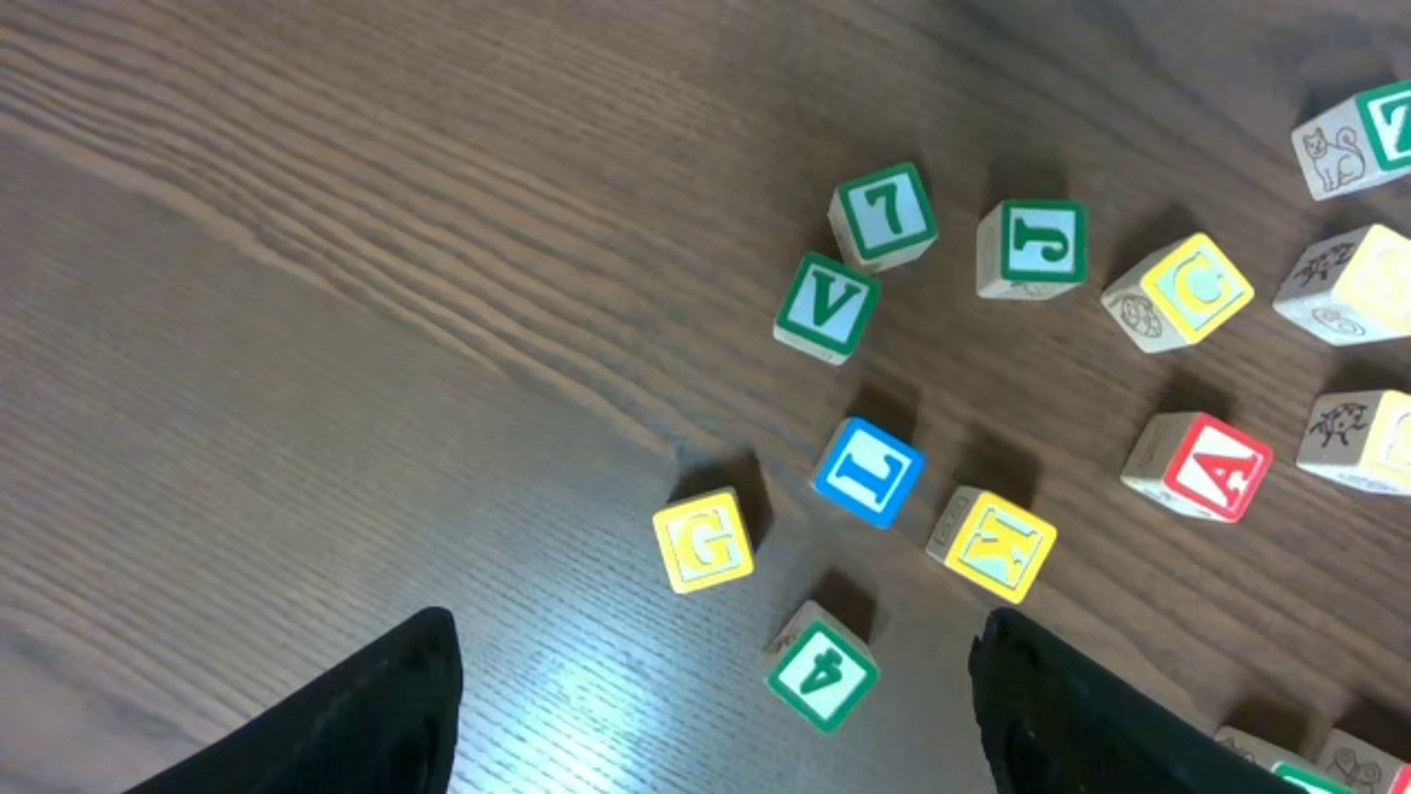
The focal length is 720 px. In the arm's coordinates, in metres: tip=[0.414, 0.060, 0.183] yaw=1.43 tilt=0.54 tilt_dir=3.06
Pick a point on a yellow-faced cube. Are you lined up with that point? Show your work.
Yellow-faced cube: pixel (702, 539)
Going straight down, the gripper lands at: (723, 531)
Offset right in the picture ≈ -0.008 m
Offset up in the picture ≈ -0.002 m
Picture right, in the arm's axes = (cos(yaw), sin(yaw)) = (cos(1.43), sin(1.43)) = (0.140, 0.990)
Picture up, in the arm's axes = (-sin(yaw), cos(yaw)) = (-0.990, 0.140)
Move = offset right × picture right + offset up × picture up = -0.008 × (0.140, 0.990) + (-0.002) × (-0.990, 0.140) = (0.001, -0.008) m
Target = tip + move = (0.414, 0.060) + (0.001, -0.008) = (0.415, 0.052) m
Length of the move = √(0.001² + (-0.008)²) = 0.008 m
Lined up (within 0.02 m)? 0.008 < 0.02, so yes
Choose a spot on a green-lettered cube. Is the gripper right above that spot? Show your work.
Green-lettered cube: pixel (830, 305)
Going straight down, the gripper lands at: (723, 531)
Offset right in the picture ≈ 0.037 m
Offset up in the picture ≈ 0.081 m
Picture right, in the arm's axes = (cos(yaw), sin(yaw)) = (cos(1.43), sin(1.43)) = (0.140, 0.990)
Picture up, in the arm's axes = (-sin(yaw), cos(yaw)) = (-0.990, 0.140)
Move = offset right × picture right + offset up × picture up = 0.037 × (0.140, 0.990) + 0.081 × (-0.990, 0.140) = (-0.075, 0.048) m
Target = tip + move = (0.414, 0.060) + (-0.075, 0.048) = (0.339, 0.108) m
Length of the move = √((-0.075)² + 0.048²) = 0.089 m
Lined up (within 0.02 m)? 0.089 ≥ 0.02, so no
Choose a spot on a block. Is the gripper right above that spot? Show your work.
Block: pixel (1182, 290)
Going straight down, the gripper lands at: (723, 531)
Offset right in the picture ≈ 0.160 m
Offset up in the picture ≈ 0.087 m
Picture right, in the arm's axes = (cos(yaw), sin(yaw)) = (cos(1.43), sin(1.43)) = (0.140, 0.990)
Picture up, in the arm's axes = (-sin(yaw), cos(yaw)) = (-0.990, 0.140)
Move = offset right × picture right + offset up × picture up = 0.160 × (0.140, 0.990) + 0.087 × (-0.990, 0.140) = (-0.064, 0.171) m
Target = tip + move = (0.414, 0.060) + (-0.064, 0.171) = (0.350, 0.231) m
Length of the move = √((-0.064)² + 0.171²) = 0.183 m
Lined up (within 0.02 m)? 0.183 ≥ 0.02, so no
